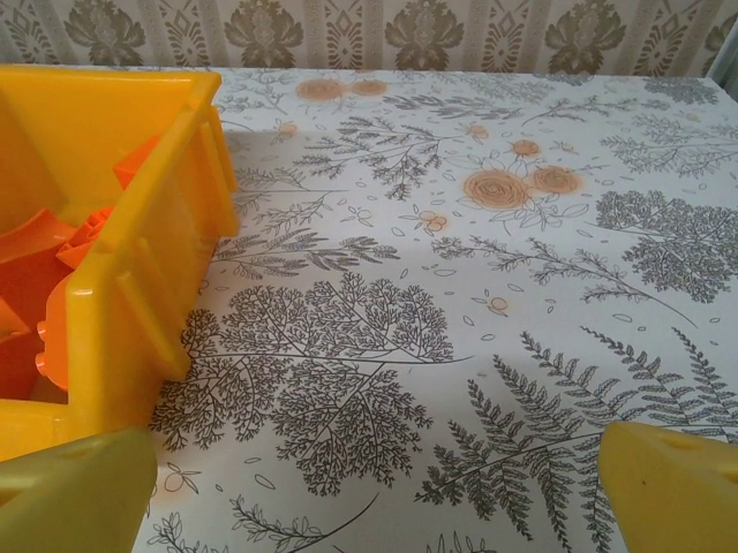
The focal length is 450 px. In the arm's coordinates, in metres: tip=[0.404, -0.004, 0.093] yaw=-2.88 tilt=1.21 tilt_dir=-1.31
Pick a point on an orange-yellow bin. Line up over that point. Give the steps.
Orange-yellow bin: at (70, 121)
Where the gripper would land: (377, 546)
Error right in the picture ≈ -0.148 m
Error up in the picture ≈ 0.168 m
Picture right, in the arm's axes = (cos(yaw), sin(yaw)) = (cos(-2.88), sin(-2.88)) = (-0.966, -0.259)
Picture up, in the arm's axes = (-sin(yaw), cos(yaw)) = (0.259, -0.966)
Move = error right * picture right + error up * picture up = -0.148 * (-0.966, -0.259) + 0.168 * (0.259, -0.966) = (0.186, -0.124) m
New position = tip + move = (0.404, -0.004) + (0.186, -0.124) = (0.590, -0.128) m
Length of the move = sqrt(0.186^2 + (-0.124)^2) = 0.224 m
Already lined up (within 0.02 m)? 0.224 >= 0.02, so no
